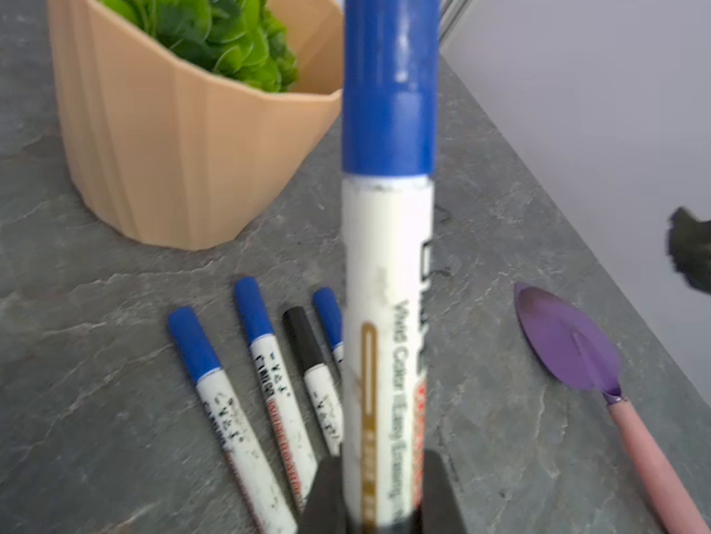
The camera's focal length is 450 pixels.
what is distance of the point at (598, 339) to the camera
36.7cm
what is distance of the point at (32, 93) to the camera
26.1cm
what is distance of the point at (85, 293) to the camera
22.0cm
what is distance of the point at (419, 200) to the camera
6.2cm
